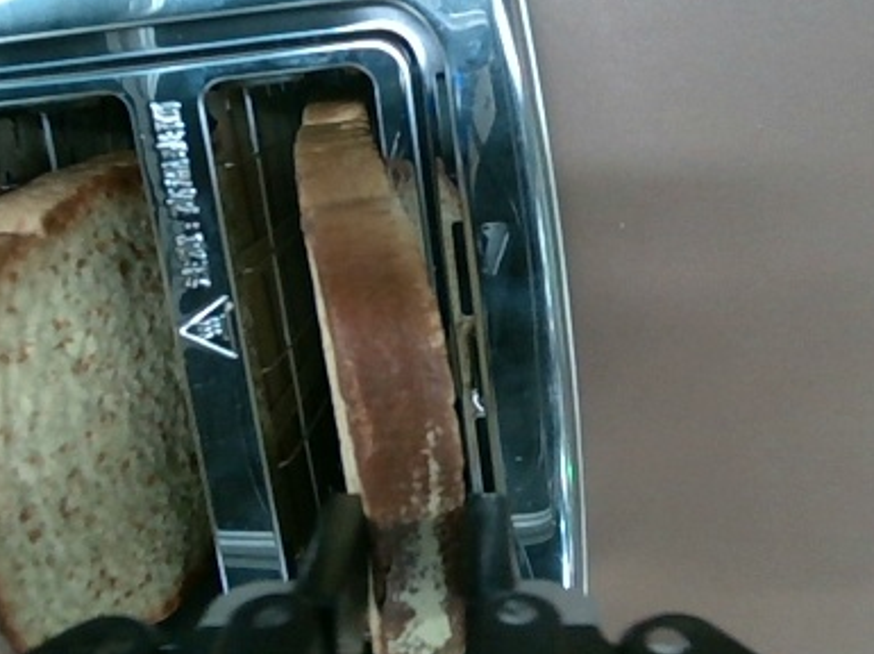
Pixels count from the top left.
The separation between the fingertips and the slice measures 0.047 meters.
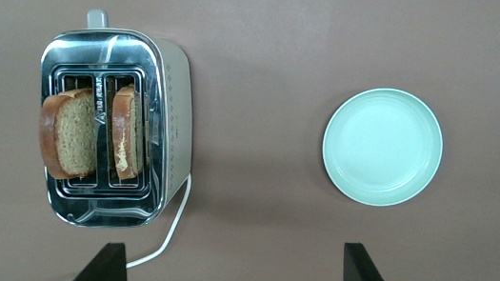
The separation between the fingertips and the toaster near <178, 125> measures 0.380 meters.
